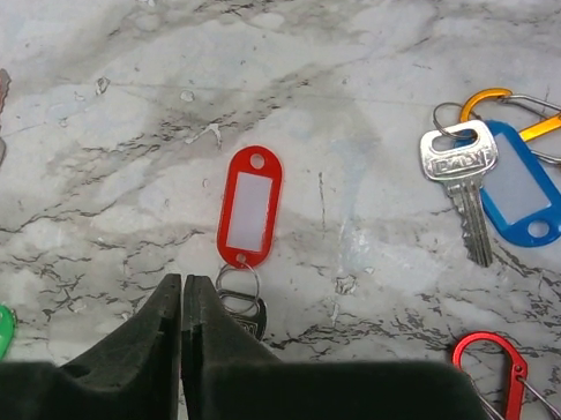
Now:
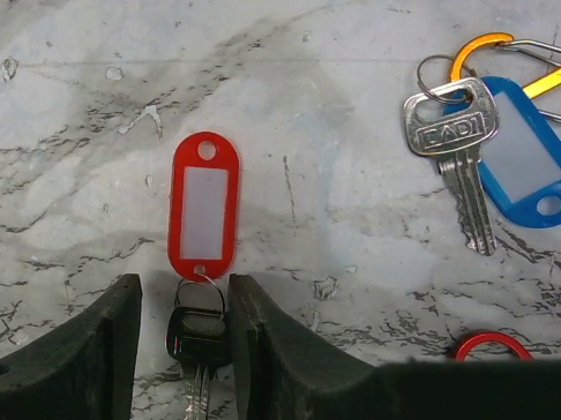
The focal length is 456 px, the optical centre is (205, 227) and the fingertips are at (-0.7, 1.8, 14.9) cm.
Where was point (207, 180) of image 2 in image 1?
[255, 186]
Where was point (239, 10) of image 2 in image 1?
[293, 56]
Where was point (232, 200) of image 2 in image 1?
[274, 204]
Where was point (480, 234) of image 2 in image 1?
[480, 249]
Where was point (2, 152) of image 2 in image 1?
[86, 151]
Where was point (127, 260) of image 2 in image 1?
[180, 247]
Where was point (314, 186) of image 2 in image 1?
[343, 198]
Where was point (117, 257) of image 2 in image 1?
[171, 244]
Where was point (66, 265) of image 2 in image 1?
[126, 247]
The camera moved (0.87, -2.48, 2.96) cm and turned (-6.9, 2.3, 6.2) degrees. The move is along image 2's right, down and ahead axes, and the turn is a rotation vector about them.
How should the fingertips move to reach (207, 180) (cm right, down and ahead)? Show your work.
In image 1: (255, 186)
Lens distortion: small
Without the rotation = (255, 186) rotated by (6.9, -2.3, -6.2) degrees = (230, 126)
Parallax in y = 126 - 180 = -54 px
Pixels from centre = 126 - 227 = -101 px
Depth = (focal length * move down - pixels from centre * move ahead) / parallax = (456 * (-2.48) - (-101) * 2.96) / (-54) = (-1130.88 - (-298.96)) / (-54) = -831.92 / (-54) = 15.4 cm
Right of the camera = (x - centre x) * depth / focal length = (207 - 205) * 15.4 / 456 = 0.1 cm
Down from the camera = (y - centre y) * depth / focal length = (180 - 227) * 15.4 / 456 = -1.6 cm
Offset = (right, down, depth) - fingertips = (0.1, -1.6, 15.4) - (-0.7, 1.8, 14.9) = (0.8, -3.4, 0.5) cm
Between the fingers? no
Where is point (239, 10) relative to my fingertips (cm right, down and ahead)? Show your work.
In image 1: (293, 56)
Lens distortion: small
Without the rotation = (293, 56) rotated by (6.9, -2.3, -6.2) degrees = (256, -17)
Parallax in y = -17 - 10 = -27 px
Pixels from centre = -17 - 227 = -244 px
Depth = (focal length * move down - pixels from centre * move ahead) / parallax = (456 * (-2.48) - (-244) * 2.96) / (-27) = (-1130.88 - (-722.24)) / (-27) = -408.64 / (-27) = 15.1 cm
Right of the camera = (x - centre x) * depth / focal length = (239 - 205) * 15.1 / 456 = 1.1 cm
Down from the camera = (y - centre y) * depth / focal length = (10 - 227) * 15.1 / 456 = -7.2 cm
Offset = (right, down, depth) - fingertips = (1.1, -7.2, 15.1) - (-0.7, 1.8, 14.9) = (1.8, -9.0, 0.2) cm
Between the fingers? no
